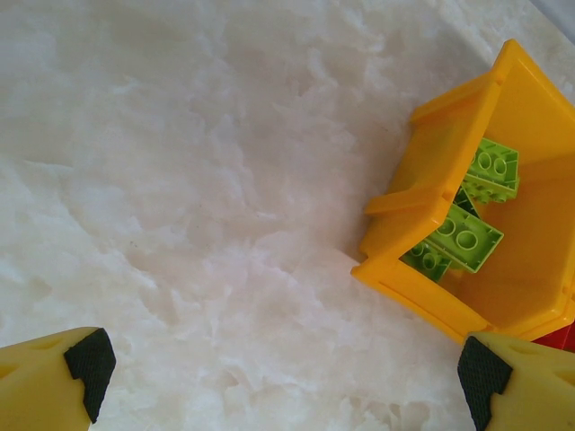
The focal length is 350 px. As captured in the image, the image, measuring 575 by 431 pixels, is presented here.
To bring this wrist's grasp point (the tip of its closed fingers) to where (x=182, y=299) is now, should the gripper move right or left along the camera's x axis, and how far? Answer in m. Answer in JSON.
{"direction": "left", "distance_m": 0.061}

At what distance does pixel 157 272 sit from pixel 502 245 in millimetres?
262

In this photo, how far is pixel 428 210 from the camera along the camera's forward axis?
0.199 m

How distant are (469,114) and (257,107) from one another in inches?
5.47

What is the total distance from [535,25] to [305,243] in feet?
1.152

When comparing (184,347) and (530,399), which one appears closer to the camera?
(530,399)

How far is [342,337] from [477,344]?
0.176 metres

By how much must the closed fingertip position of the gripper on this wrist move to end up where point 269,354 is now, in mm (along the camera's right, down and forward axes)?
(-9, 55, 139)

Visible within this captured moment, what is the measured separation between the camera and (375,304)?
26.6 centimetres

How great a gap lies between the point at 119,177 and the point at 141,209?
23 mm

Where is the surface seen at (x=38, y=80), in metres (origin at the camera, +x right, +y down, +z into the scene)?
(-0.137, -0.078, 0.197)

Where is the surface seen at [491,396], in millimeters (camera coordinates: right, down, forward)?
(48, 41, 80)

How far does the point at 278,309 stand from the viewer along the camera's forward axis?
0.780 ft

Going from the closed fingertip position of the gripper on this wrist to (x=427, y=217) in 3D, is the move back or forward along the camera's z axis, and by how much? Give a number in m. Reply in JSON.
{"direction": "forward", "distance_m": 0.103}

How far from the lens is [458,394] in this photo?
0.947 feet

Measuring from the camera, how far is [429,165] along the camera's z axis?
0.240 meters

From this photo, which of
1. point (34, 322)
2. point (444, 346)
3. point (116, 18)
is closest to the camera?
point (34, 322)

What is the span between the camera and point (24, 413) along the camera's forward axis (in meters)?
0.065

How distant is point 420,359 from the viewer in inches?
10.90

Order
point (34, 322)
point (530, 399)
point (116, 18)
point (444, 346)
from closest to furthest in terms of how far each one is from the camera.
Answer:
point (530, 399) < point (34, 322) < point (116, 18) < point (444, 346)

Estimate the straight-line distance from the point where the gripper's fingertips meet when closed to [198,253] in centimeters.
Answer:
13.9

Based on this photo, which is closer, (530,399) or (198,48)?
(530,399)

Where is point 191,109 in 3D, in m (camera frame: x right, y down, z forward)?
(-0.058, -0.071, 0.228)

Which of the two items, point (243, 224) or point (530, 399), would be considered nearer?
point (530, 399)

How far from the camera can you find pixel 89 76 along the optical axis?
20.7 centimetres

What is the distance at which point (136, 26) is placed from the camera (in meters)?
0.219

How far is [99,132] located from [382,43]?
228 mm
